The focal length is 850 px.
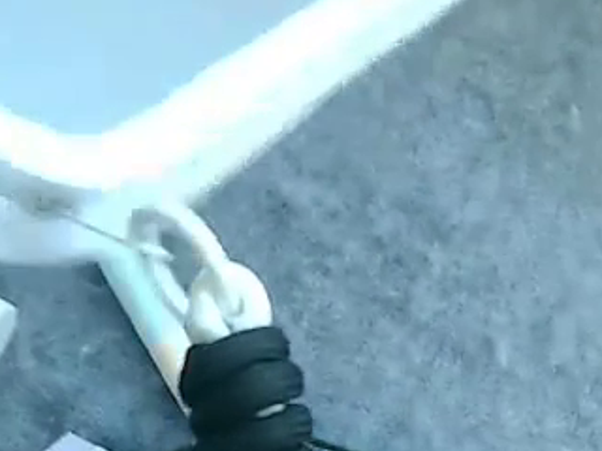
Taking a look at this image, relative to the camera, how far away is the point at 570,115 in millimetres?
290

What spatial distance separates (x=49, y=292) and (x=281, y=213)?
73 millimetres

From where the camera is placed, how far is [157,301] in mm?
244

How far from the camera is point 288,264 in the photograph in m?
0.257

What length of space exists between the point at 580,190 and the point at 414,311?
71 millimetres

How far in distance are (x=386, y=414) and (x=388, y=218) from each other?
62mm

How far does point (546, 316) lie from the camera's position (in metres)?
0.261

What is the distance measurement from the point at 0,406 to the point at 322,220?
0.109m

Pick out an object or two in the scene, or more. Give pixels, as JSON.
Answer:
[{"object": "black cord", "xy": [241, 399]}]

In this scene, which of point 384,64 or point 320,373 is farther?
point 384,64

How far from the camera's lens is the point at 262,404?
0.117 meters

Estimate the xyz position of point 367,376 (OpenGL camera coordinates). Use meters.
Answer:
(0.020, -0.045, -0.246)

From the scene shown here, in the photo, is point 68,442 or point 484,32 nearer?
point 68,442

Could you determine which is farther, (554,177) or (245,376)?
(554,177)

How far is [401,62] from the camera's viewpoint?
0.948ft

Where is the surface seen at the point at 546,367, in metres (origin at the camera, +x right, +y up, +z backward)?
(0.075, -0.043, -0.255)

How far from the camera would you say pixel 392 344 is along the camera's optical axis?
25.1 cm

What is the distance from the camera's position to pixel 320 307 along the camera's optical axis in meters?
0.253
